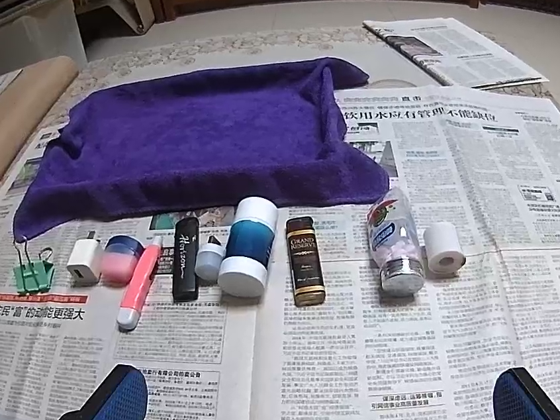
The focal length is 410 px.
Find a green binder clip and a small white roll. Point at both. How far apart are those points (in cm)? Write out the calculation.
Green binder clip: at (34, 277), depth ≈ 31.3 cm
Small white roll: at (446, 256), depth ≈ 30.1 cm
Gap in the image plane ≈ 36.2 cm
Depth gap = 31.3 - 30.1 = 1.2 cm
Total distance = sqrt(gap in the image plane^2 + depth gap^2) = sqrt(36.2^2 + 1.2^2) = 36.2 cm
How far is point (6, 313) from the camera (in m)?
0.304
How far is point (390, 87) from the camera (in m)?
0.500
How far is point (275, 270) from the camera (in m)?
0.325
